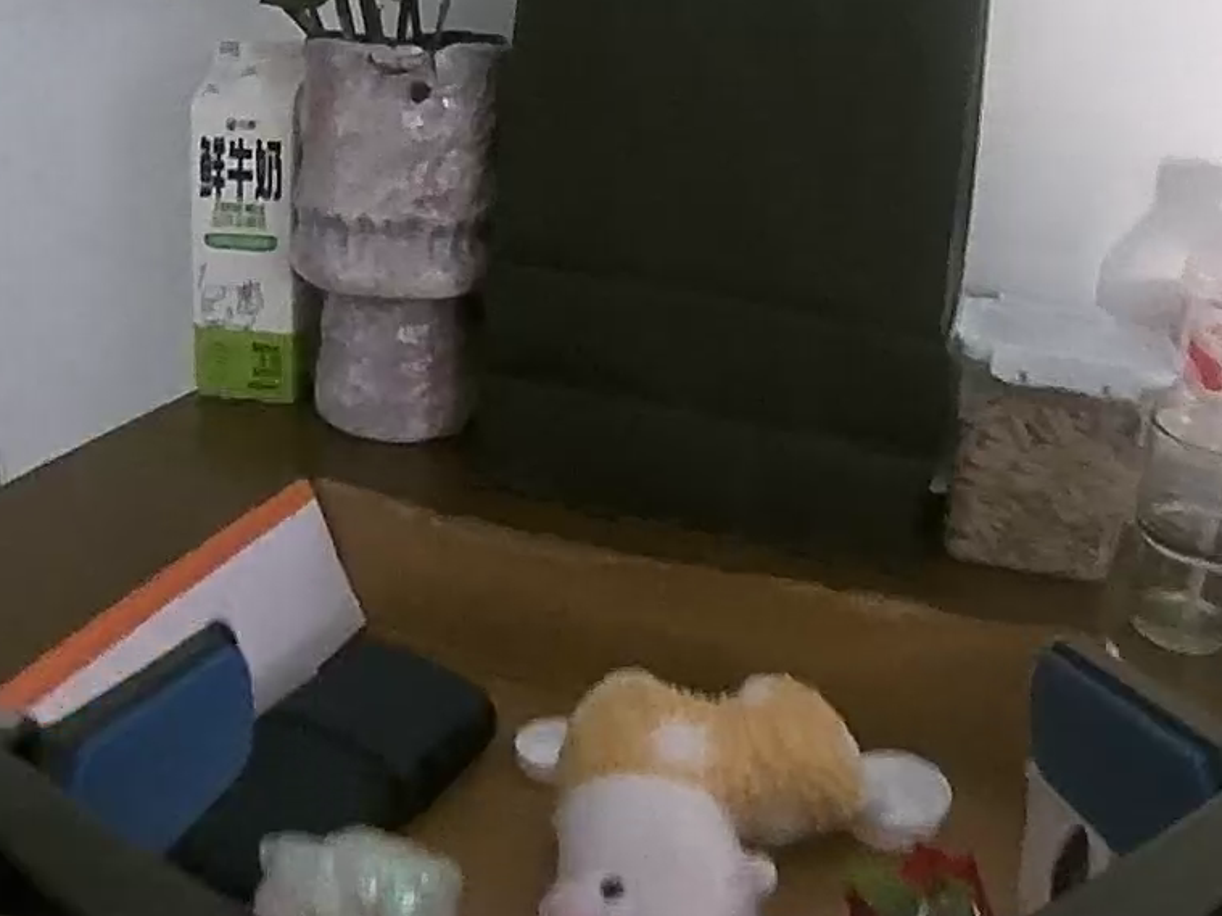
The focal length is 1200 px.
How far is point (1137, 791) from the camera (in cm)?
10.3
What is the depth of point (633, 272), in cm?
63.8
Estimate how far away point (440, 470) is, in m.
0.70
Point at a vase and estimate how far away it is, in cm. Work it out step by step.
Pixel: (396, 121)
Opposite edges: (385, 298), (403, 45)
Size in pixels = sqrt((403 - 385)^2 + (298 - 45)^2) = 254 px
Physical size ≈ 14.6 cm
Depth = focal length * physical size / size in pixels = 1200 * 14.6 / 254 = 69.0 cm
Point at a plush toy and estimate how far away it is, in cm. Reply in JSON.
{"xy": [673, 781], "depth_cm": 35.4}
